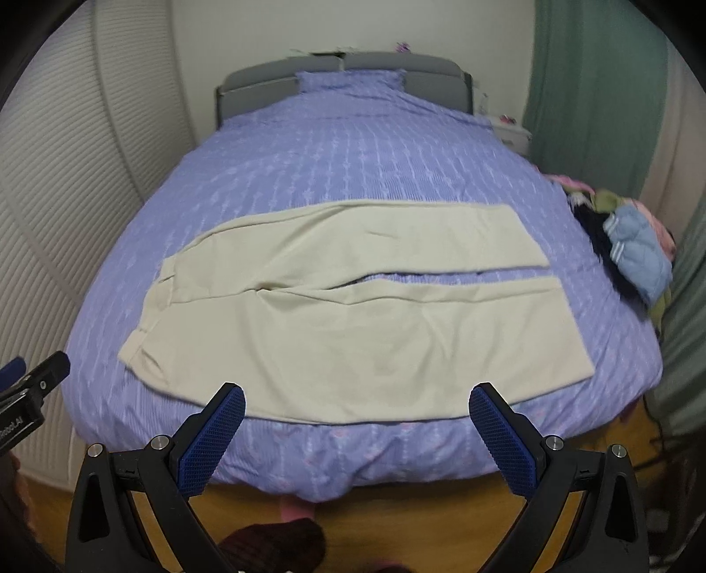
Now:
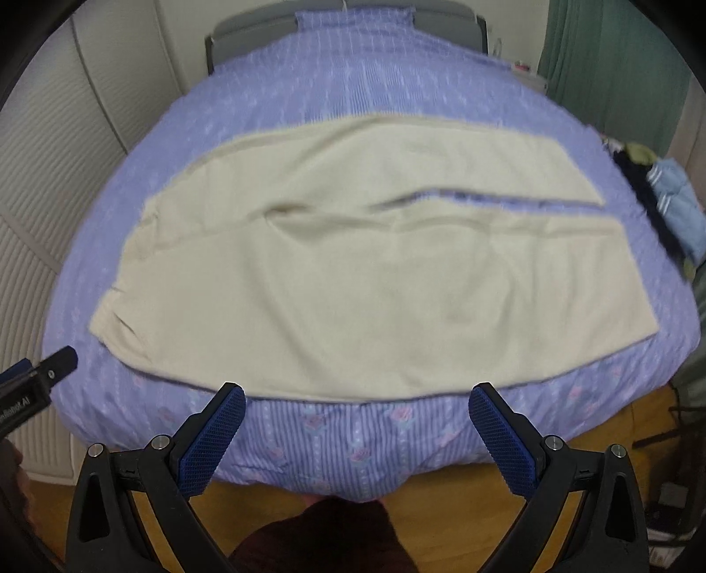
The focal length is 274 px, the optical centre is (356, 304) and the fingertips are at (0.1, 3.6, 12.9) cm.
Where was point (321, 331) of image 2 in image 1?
[288, 373]
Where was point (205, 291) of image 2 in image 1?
[211, 340]
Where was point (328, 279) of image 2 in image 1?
[295, 338]
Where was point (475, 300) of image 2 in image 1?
[399, 357]
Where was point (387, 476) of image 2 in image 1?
[332, 480]
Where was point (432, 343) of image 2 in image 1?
[364, 386]
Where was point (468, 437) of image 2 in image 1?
[392, 455]
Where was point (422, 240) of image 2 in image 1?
[365, 312]
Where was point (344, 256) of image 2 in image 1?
[308, 323]
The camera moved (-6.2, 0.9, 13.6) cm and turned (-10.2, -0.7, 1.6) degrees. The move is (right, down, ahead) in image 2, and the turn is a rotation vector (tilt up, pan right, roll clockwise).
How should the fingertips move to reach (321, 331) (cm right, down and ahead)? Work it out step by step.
Match in image 1: (288, 373)
Lens distortion: too large to triangulate
Depth by eye ≈ 29.0 cm
Right of the camera = (x - centre x) × depth / focal length = (321 - 356) × 29.0 / 274 = -3.7 cm
Down from the camera = (y - centre y) × depth / focal length = (331 - 304) × 29.0 / 274 = 2.9 cm
Offset = (right, down, depth) - fingertips = (-3.7, 2.9, 29.0) - (0.1, 3.6, 12.9) = (-3.8, -0.7, 16.1) cm
Between the fingers? no
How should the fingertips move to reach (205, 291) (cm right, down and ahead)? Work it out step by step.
Match in image 1: (211, 340)
Lens distortion: too large to triangulate
Depth by eye ≈ 30.5 cm
Right of the camera ≈ -18.9 cm
Down from the camera ≈ -1.6 cm
Offset = (right, down, depth) - fingertips = (-18.9, -1.6, 30.5) - (0.1, 3.6, 12.9) = (-19.0, -5.2, 17.6) cm
Between the fingers? no
